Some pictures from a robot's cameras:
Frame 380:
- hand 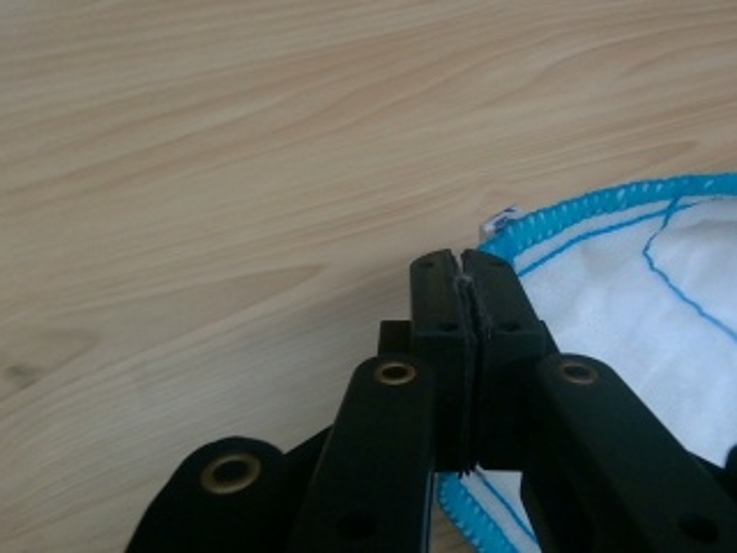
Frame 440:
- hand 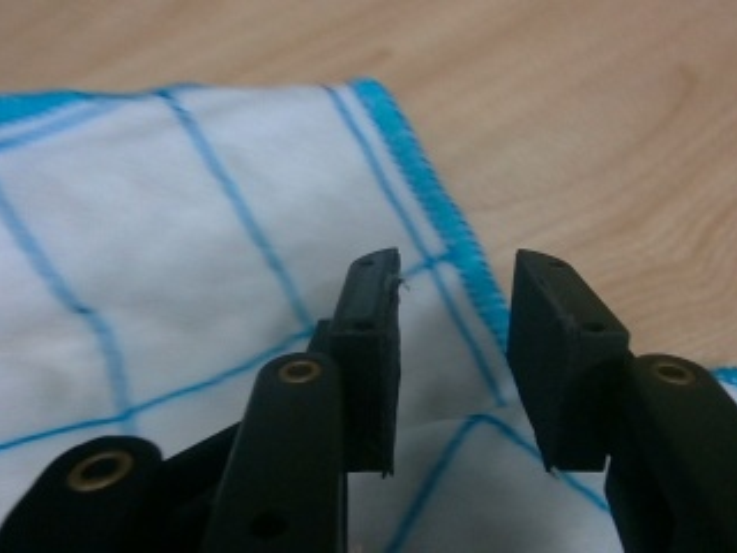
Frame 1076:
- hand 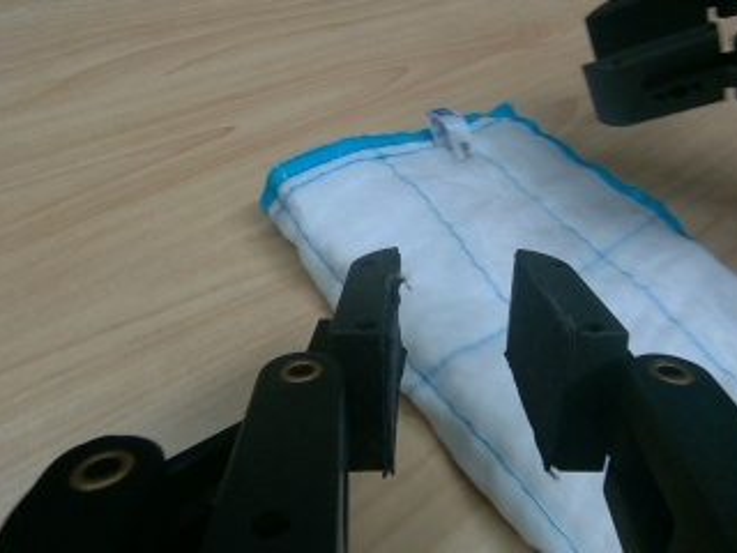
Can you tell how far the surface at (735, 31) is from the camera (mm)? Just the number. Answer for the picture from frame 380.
253
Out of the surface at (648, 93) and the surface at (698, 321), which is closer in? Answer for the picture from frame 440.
surface at (698, 321)
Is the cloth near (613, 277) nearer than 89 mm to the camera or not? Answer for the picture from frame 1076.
No
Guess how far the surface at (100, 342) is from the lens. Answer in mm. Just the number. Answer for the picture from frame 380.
161
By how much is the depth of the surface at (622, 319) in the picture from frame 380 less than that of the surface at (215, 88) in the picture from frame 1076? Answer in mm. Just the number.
66
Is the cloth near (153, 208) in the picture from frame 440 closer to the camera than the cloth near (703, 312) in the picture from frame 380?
Yes
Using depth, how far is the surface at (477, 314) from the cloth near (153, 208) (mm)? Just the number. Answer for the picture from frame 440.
93
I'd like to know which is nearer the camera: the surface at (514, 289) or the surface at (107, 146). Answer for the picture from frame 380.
surface at (514, 289)
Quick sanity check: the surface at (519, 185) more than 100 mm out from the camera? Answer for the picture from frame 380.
Yes
